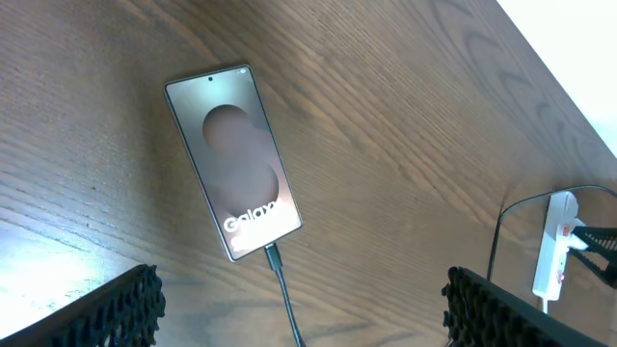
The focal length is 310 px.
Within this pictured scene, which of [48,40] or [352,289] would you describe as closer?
[48,40]

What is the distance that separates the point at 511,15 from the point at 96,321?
0.68 meters

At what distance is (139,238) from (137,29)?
0.16 m

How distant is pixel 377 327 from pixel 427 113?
11.08 inches

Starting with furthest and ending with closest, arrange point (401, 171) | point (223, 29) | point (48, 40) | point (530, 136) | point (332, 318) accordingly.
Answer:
1. point (530, 136)
2. point (401, 171)
3. point (332, 318)
4. point (223, 29)
5. point (48, 40)

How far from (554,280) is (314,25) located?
2.007 feet

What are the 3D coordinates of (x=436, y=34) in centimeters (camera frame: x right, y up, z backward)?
(17.2, 19.3, -43.0)

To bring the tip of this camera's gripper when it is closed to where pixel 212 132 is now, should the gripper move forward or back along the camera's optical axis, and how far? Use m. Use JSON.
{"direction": "forward", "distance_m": 0.172}

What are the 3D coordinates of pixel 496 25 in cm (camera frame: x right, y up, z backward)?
(30.3, 24.3, -51.0)

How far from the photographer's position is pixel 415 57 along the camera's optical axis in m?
0.41

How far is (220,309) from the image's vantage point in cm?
28.0

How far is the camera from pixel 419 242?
1.365ft

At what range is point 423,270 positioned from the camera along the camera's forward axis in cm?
42.0

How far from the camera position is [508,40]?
1.738 feet

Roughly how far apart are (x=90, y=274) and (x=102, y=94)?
134 mm

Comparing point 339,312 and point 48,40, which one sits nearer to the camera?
point 48,40

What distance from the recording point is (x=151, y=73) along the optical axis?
24.9cm

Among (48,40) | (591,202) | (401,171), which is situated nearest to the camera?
(48,40)

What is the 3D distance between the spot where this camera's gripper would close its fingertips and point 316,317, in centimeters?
26.6

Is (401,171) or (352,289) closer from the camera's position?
(352,289)

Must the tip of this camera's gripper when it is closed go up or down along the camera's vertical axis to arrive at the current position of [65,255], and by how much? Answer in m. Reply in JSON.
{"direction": "down", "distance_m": 0.025}

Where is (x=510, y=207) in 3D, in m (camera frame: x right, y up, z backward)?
(0.342, -0.059, -0.535)

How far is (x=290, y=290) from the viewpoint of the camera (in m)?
0.32

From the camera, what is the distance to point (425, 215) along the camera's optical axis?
0.42 m

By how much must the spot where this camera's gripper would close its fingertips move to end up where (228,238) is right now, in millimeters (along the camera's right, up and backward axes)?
(-72, -23, -180)

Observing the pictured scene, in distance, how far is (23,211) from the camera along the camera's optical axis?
210mm

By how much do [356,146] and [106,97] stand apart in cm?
24.1
